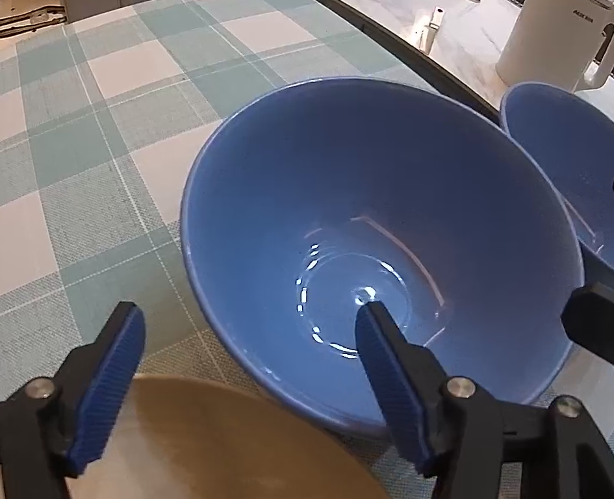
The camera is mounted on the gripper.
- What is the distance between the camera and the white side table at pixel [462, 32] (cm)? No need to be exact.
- I'd estimate 64 centimeters.
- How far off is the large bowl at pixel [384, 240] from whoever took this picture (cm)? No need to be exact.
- Depth: 22 centimeters.
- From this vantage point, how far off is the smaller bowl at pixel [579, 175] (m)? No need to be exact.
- 0.27 meters, roughly.
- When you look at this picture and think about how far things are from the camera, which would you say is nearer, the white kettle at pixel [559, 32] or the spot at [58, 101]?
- the spot at [58, 101]
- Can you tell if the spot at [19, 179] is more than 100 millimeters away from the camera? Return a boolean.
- True
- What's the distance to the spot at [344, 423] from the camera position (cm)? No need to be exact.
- 11 centimeters.
